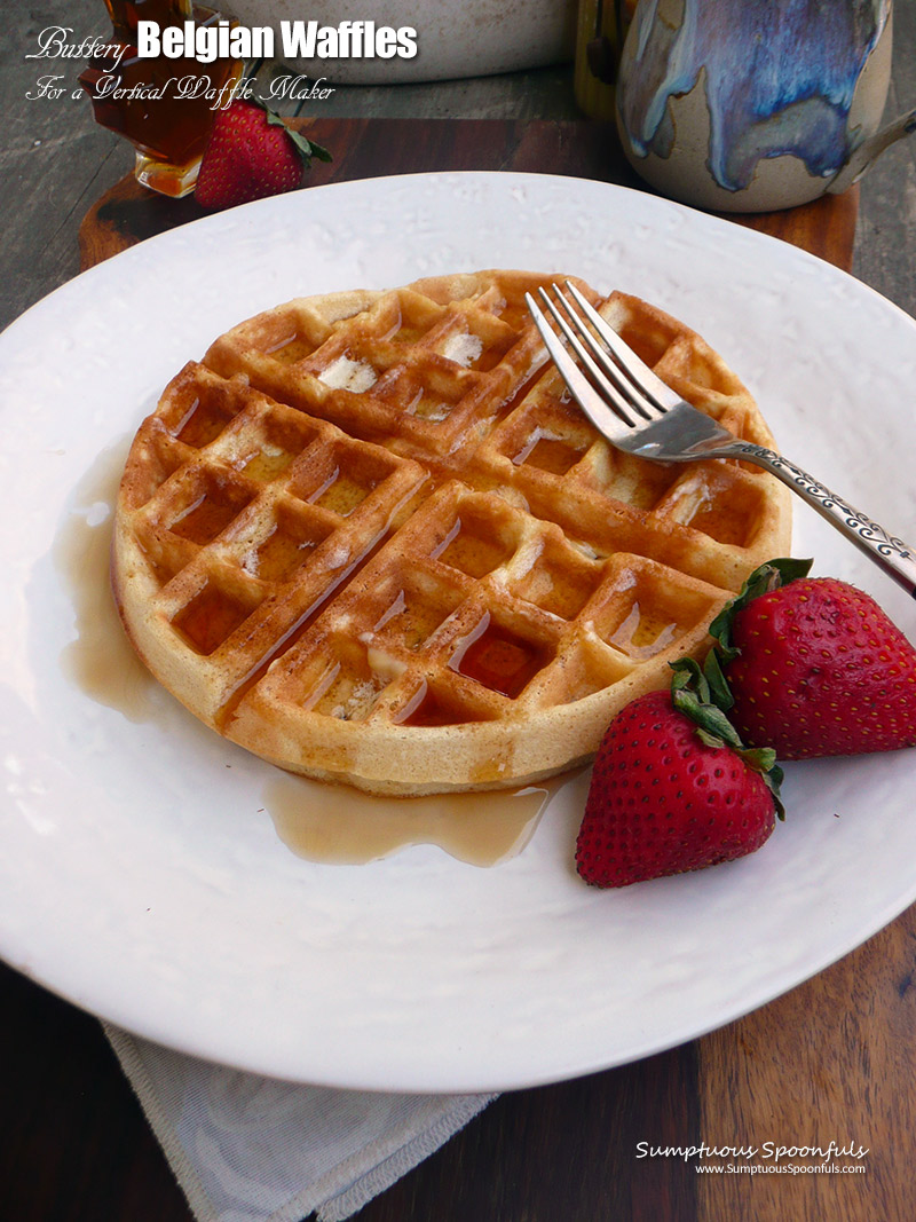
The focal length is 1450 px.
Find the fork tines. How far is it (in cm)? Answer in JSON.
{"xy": [598, 360], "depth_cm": 40.2}
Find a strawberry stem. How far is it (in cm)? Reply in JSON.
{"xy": [718, 723], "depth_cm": 30.6}
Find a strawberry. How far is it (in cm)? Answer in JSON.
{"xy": [673, 788], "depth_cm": 30.2}
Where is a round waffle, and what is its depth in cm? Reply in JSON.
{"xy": [426, 535], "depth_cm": 38.1}
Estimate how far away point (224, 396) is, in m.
0.413
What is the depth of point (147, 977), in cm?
30.9
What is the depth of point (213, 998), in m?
0.305
